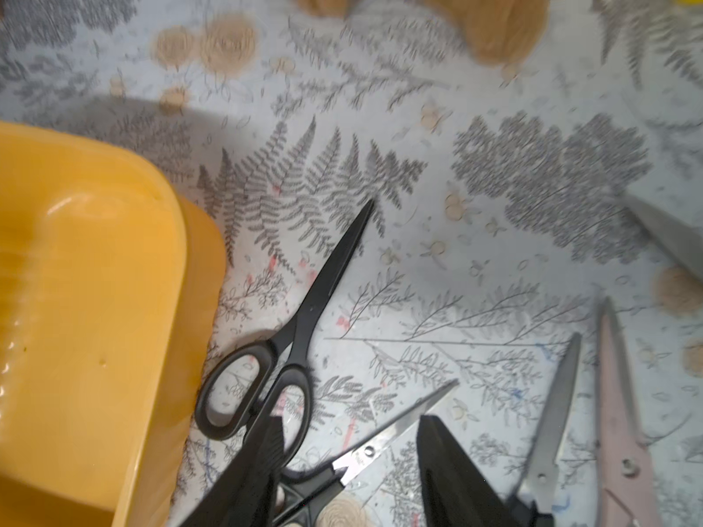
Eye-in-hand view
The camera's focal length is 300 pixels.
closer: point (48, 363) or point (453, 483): Point (453, 483).
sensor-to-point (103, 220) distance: 0.204 metres.
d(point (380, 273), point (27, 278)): 0.246 metres.
